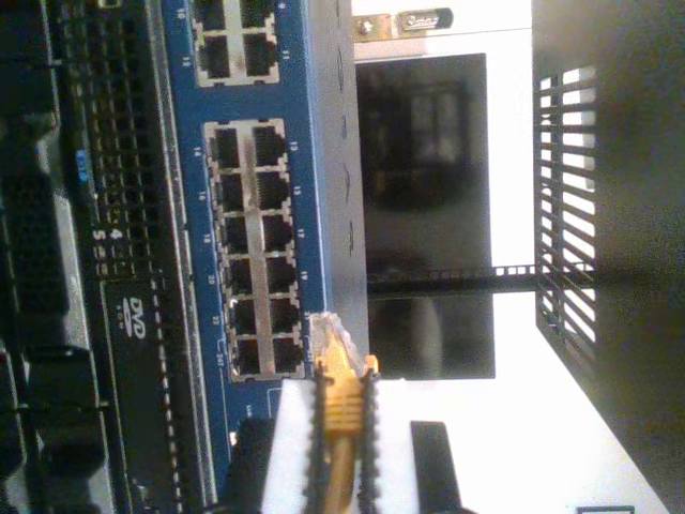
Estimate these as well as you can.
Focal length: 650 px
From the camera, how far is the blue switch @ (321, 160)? I'd say 21.8 cm.
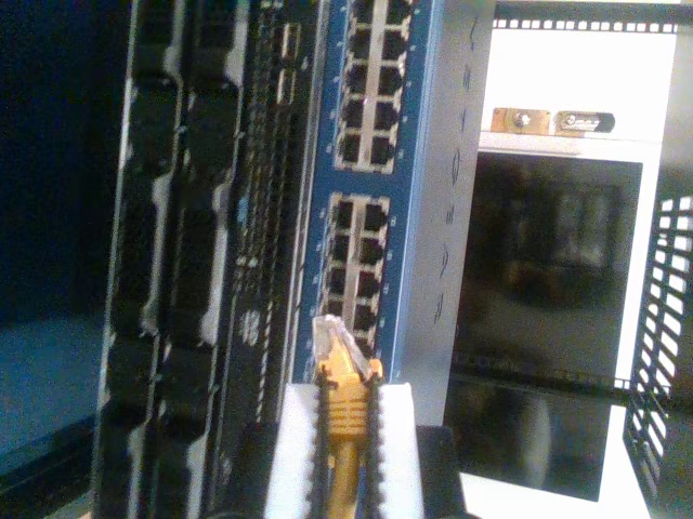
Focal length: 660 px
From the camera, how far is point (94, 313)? I'd say 49.0 cm.
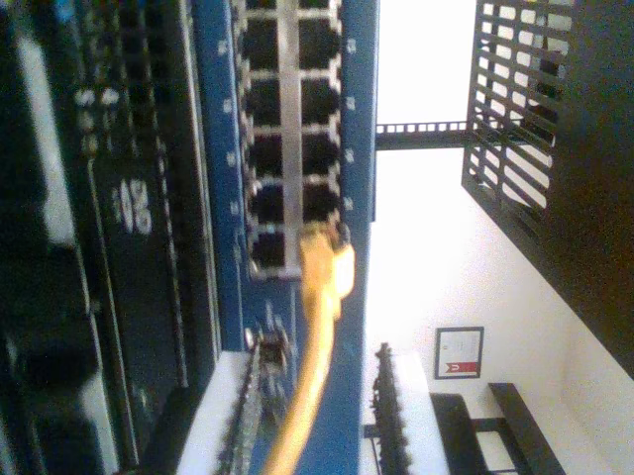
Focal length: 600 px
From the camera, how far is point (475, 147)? I'd say 57.6 cm.
